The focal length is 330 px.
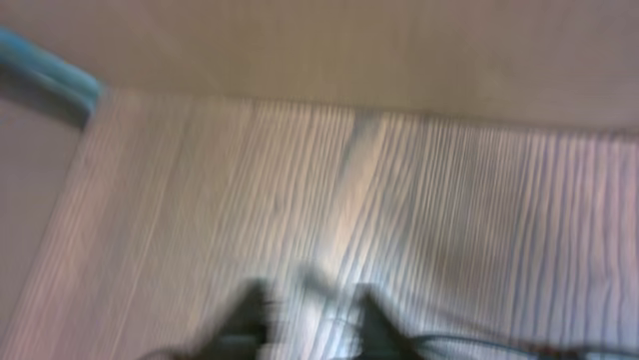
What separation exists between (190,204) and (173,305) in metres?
0.109

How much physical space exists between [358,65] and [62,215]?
16.63 inches

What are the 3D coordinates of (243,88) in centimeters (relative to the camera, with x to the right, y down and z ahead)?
(-8.0, -9.7, 35.0)

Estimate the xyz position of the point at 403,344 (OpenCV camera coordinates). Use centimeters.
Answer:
(1.7, 3.2, 6.1)

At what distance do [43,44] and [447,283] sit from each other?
490 millimetres

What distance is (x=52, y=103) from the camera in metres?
0.408

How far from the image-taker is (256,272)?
0.328 metres

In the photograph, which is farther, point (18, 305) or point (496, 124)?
point (18, 305)

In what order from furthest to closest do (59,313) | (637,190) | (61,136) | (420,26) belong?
(61,136)
(59,313)
(637,190)
(420,26)

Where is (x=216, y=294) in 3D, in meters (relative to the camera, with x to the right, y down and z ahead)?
(-0.104, 0.120, 0.335)

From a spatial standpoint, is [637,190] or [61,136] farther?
[61,136]

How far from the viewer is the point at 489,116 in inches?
11.43

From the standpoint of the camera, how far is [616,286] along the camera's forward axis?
0.800ft

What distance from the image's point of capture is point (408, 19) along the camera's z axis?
0.663 feet

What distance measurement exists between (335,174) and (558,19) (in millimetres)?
206

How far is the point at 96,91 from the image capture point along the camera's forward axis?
0.450m

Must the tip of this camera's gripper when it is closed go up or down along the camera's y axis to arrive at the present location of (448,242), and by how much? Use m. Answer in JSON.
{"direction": "down", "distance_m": 0.021}

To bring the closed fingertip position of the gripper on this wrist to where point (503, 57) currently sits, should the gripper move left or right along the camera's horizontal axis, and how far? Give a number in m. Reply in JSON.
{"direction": "right", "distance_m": 0.126}

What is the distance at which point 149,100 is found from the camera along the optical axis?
0.421 meters

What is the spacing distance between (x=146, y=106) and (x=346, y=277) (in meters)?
0.333

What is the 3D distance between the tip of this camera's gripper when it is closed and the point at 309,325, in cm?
23.1

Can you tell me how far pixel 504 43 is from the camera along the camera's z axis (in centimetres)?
20.3

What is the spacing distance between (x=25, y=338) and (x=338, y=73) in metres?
0.482

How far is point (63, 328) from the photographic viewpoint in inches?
14.91

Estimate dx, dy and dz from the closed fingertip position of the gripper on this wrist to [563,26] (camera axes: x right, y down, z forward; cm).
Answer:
(14.0, -12.1, 8.7)

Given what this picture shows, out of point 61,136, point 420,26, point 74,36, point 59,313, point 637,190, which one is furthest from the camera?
point 61,136

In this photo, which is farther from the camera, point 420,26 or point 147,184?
point 147,184
